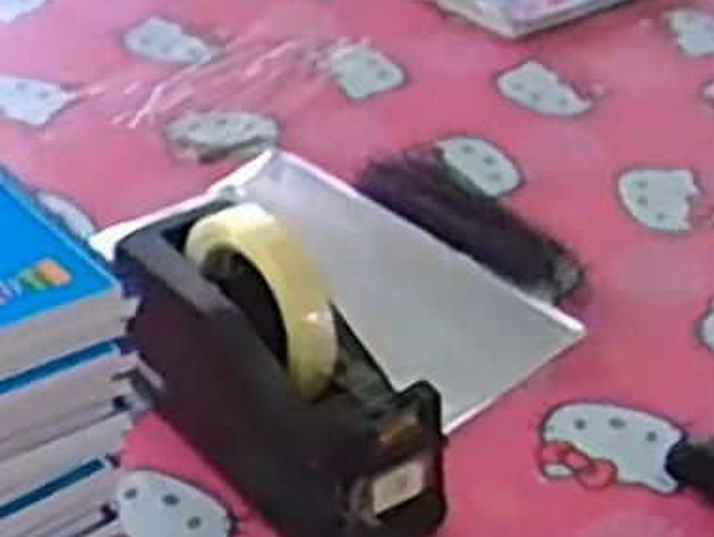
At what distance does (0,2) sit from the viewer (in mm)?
1206

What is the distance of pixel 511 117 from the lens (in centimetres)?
112.1

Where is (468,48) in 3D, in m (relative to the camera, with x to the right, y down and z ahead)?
(0.089, -0.177, 1.217)

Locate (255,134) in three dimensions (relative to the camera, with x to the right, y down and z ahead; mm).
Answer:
(-72, -94, 1057)

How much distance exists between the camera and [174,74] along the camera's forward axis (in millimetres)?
1125

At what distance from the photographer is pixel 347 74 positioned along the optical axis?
1158mm

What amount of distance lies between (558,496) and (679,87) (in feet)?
1.623

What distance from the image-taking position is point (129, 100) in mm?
1107

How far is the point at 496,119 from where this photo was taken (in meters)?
1.118

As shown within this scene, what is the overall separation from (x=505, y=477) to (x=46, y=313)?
16.53 inches

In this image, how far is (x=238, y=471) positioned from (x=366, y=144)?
33.5 centimetres

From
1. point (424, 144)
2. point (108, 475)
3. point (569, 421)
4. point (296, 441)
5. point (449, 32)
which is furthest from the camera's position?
point (449, 32)

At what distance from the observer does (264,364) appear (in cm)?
75.1

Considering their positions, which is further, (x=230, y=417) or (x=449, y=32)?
(x=449, y=32)

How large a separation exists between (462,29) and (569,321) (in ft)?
1.335

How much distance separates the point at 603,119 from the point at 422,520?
0.479m

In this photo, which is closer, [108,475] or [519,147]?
[108,475]

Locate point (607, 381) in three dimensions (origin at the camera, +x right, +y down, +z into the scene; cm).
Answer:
(14.7, 6.7, 88.7)

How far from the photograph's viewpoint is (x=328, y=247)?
96.1 cm

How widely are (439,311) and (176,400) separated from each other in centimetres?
19.1

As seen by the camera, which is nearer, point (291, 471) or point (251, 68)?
point (291, 471)

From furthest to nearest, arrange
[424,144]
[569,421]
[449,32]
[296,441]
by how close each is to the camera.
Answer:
[449,32] → [424,144] → [569,421] → [296,441]

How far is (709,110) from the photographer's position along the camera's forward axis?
1169 mm
